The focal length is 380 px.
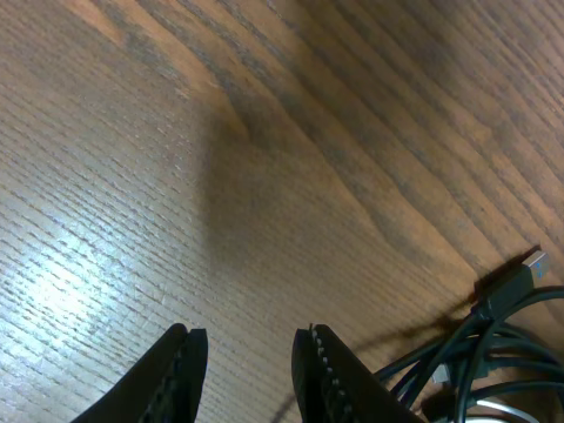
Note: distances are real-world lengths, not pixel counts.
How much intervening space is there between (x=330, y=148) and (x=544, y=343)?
0.158 metres

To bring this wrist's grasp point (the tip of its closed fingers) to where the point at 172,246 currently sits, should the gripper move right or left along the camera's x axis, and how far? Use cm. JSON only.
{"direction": "left", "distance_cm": 3.8}

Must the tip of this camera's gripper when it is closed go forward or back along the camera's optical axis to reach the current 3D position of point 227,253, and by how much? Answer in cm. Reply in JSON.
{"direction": "forward", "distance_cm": 7.0}

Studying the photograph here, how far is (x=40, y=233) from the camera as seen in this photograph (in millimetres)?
147

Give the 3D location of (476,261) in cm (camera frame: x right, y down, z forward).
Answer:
(9.4, 2.4, 19.4)

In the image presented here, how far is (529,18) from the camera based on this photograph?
18.0cm

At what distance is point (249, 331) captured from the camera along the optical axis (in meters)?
0.173

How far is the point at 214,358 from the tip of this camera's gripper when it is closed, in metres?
0.086

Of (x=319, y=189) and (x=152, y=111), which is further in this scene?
(x=319, y=189)

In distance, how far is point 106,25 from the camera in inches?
5.55

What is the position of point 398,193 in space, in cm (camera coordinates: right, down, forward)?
(5.3, -0.8, 17.9)

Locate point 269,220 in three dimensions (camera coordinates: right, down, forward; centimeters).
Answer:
(-0.6, 0.4, 16.7)

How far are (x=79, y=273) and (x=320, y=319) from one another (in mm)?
108

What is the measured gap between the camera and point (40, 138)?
0.464 feet

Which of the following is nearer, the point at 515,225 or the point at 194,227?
the point at 194,227

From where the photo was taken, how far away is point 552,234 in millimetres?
202

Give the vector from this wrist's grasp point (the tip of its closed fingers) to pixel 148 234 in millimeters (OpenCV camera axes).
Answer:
(-47, -24, 62)

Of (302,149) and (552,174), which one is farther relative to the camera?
(552,174)

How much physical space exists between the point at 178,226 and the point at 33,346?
0.080 metres

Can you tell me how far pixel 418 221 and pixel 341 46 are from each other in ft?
0.283

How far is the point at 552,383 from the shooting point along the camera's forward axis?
0.208 m

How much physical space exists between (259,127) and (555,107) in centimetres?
14.3

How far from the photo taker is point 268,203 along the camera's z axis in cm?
16.6

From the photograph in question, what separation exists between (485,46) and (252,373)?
0.183 meters

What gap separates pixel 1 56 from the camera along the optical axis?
0.134 m
